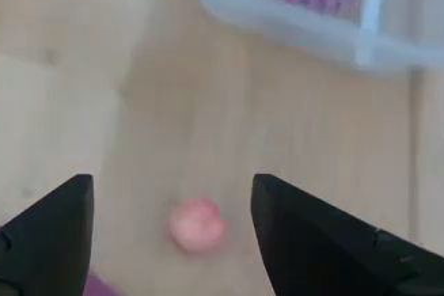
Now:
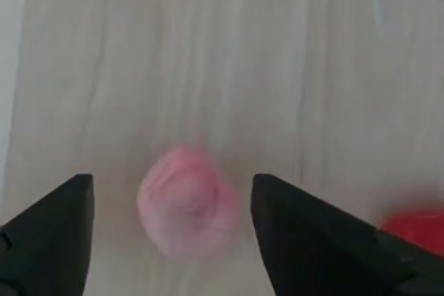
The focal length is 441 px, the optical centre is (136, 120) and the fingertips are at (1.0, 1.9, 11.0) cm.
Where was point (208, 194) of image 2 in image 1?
[211, 218]
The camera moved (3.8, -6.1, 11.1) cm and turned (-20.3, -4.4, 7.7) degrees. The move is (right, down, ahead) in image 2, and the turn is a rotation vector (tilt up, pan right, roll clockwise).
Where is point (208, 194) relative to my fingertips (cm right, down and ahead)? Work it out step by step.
Match in image 1: (211, 218)
Lens distortion: small
Corrected for the turn = (211, 218) rotated by (20.3, 4.4, -7.7) degrees = (248, 47)
Disparity in y = 47 − 194 = -147 px
Pixels from centre = 47 − 120 = -73 px
Depth = (focal length × move down − pixels from centre × move ahead) ÷ disparity = (441 × (-6.1) − (-73) × 11.1) ÷ (-147) = (-2690.1 − (-810.3)) ÷ (-147) = -1879.8 ÷ (-147) = 12.8 cm
Right of the camera = (x − centre x) × depth ÷ focal length = (208 − 136) × 12.8 ÷ 441 = 2.1 cm
Down from the camera = (y − centre y) × depth ÷ focal length = (194 − 120) × 12.8 ÷ 441 = 2.1 cm
From the fingertips = (right, down, depth) − fingertips = (2.1, 2.1, 12.8) − (1.0, 1.9, 11.0) = (1.1, 0.2, 1.8) cm
If I closed now, would that point be between the fingertips? no
